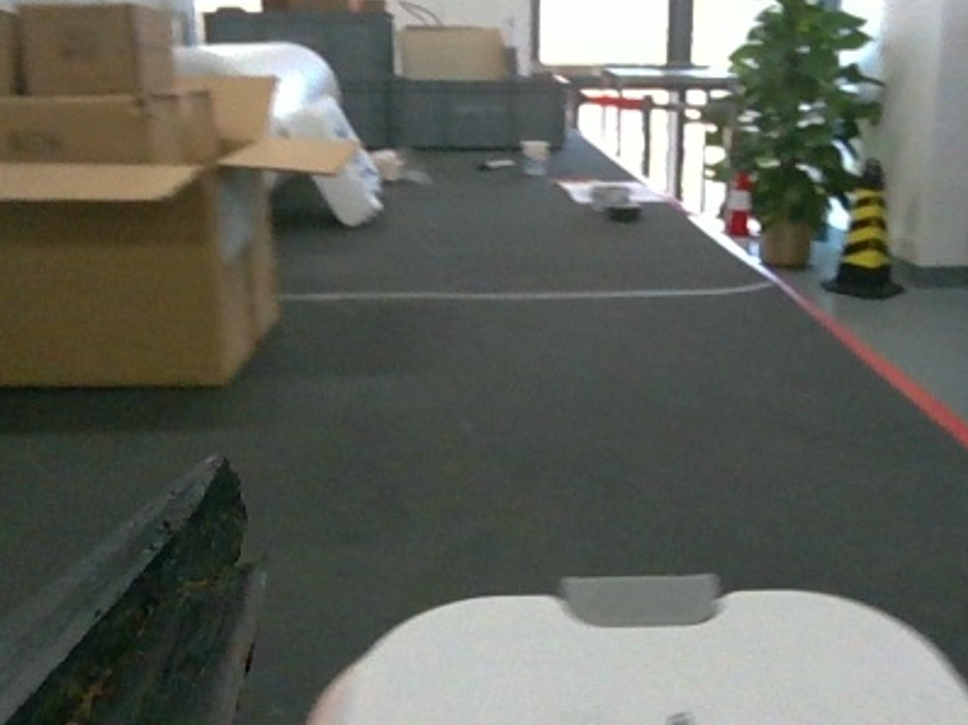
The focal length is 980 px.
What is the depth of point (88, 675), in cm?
7.1
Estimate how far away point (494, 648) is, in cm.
37.4
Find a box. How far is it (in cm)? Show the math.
Location: (79, 47)
Edge pixels: (97, 6), (97, 93)
Size in the image = 93 - 6 = 87 px
Physical size ≈ 9.4 cm
Depth = focal length · physical size / size in the image = 980 · 9.4 / 87 = 105.9 cm
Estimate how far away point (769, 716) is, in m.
0.345
